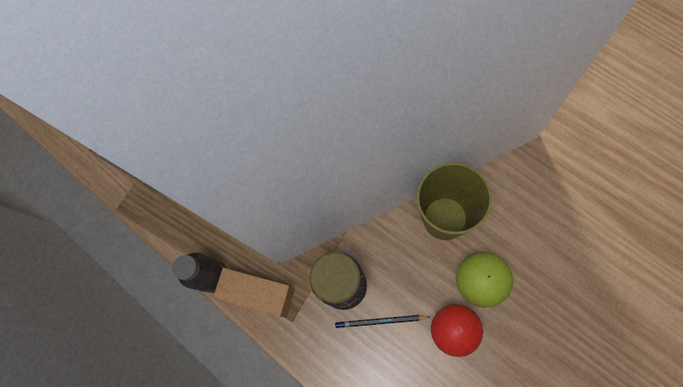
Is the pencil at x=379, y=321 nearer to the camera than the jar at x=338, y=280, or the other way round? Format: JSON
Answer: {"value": "jar"}
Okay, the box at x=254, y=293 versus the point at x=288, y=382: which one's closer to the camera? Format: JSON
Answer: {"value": "box at x=254, y=293"}
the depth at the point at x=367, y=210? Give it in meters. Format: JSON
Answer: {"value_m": 0.682}
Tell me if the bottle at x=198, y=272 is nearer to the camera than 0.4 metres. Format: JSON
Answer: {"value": false}
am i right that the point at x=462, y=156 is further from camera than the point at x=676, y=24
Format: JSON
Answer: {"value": false}
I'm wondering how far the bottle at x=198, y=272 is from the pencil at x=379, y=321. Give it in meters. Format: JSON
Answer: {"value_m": 0.246}
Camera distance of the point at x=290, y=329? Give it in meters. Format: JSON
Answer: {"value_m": 0.711}
